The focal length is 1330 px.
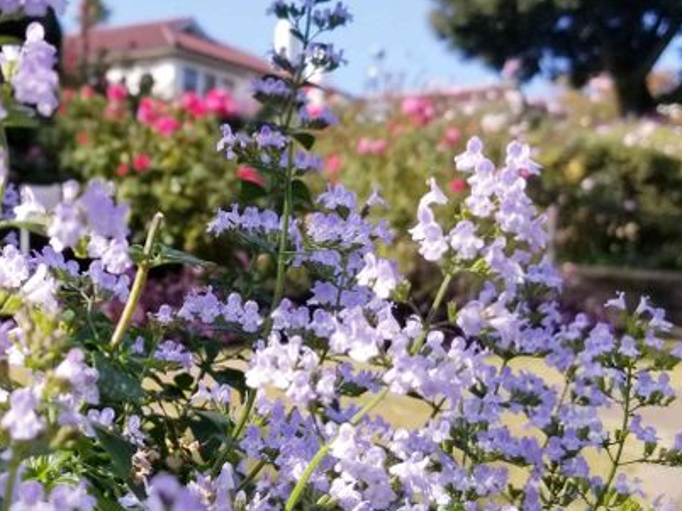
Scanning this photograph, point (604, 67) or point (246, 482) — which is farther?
point (604, 67)

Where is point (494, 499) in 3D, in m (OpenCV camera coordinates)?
(0.31, 0.50, 2.78)

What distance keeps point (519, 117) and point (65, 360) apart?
16.2 m

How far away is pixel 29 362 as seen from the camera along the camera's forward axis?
114 cm

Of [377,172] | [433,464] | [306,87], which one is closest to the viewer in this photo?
[433,464]

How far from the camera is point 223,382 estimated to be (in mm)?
2021

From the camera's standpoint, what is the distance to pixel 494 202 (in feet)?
6.04

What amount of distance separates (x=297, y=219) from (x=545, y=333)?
46cm

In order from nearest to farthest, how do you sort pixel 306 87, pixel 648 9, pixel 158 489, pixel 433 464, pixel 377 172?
1. pixel 158 489
2. pixel 433 464
3. pixel 306 87
4. pixel 377 172
5. pixel 648 9

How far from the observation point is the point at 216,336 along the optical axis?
211 cm

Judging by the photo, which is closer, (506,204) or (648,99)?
(506,204)

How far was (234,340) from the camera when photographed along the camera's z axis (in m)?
2.21

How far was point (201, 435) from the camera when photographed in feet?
5.86

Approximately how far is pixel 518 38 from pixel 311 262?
119 ft

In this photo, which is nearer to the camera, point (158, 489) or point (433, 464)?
point (158, 489)

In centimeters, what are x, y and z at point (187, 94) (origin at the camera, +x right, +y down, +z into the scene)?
(-114, -120, 984)

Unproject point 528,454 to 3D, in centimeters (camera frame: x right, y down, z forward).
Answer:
(29, 31, 214)

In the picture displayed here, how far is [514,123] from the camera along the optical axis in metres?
16.0

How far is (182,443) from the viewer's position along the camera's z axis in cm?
201

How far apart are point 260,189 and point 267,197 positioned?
19mm

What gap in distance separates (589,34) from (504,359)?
36.0 meters

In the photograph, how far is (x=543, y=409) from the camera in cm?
218

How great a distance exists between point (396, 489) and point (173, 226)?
7.32 metres
